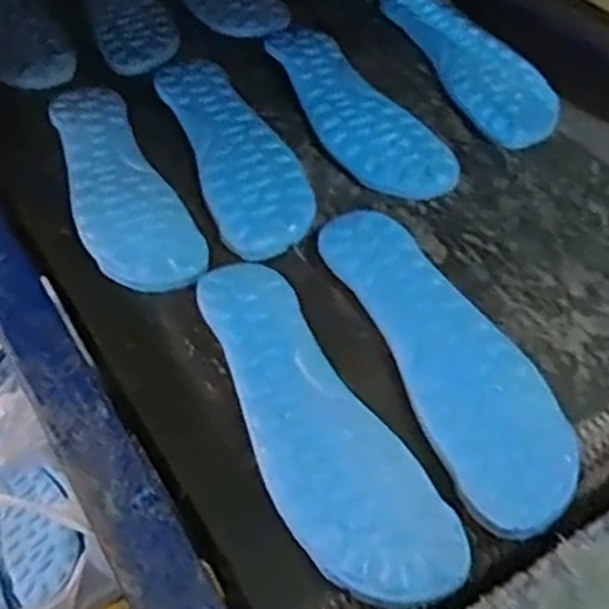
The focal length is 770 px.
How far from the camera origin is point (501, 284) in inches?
21.37

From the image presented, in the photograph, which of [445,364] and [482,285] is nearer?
[445,364]

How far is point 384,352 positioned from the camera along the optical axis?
1.621 ft

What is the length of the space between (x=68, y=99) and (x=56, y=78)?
0.054 metres

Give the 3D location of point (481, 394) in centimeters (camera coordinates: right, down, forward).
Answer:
(10.4, 5.3, 47.6)

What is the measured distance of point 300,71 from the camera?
678mm

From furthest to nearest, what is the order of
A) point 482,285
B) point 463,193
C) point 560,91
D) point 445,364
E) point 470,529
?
point 560,91, point 463,193, point 482,285, point 445,364, point 470,529

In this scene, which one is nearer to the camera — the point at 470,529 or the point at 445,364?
the point at 470,529

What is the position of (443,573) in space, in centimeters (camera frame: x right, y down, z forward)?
(7.0, 13.7, 40.8)

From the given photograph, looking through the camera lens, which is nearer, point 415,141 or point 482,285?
point 482,285

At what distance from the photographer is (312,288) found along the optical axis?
525 millimetres

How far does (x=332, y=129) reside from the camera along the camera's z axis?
2.088 ft

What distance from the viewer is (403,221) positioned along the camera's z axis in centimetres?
57.9

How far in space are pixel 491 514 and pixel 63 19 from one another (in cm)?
55.8

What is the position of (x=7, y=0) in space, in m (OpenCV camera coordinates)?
(-0.268, -0.275, 0.669)

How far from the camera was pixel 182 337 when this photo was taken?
507 mm

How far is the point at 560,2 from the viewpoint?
77.5cm

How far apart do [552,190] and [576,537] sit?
0.274m

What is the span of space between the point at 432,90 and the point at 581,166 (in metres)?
0.139

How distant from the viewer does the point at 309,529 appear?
42.1cm

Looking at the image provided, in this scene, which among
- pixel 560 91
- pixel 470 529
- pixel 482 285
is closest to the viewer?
pixel 470 529

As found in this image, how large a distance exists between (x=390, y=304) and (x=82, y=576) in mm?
415
